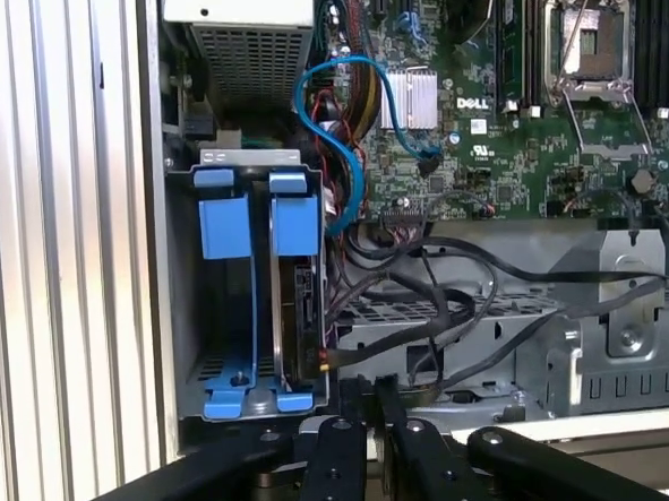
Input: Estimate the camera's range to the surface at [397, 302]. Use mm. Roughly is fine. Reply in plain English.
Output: Depth: 330 mm.
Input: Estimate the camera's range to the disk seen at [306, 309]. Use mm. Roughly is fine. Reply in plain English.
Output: Depth: 210 mm.
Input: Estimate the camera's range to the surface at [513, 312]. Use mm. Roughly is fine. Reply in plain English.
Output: Depth: 299 mm.
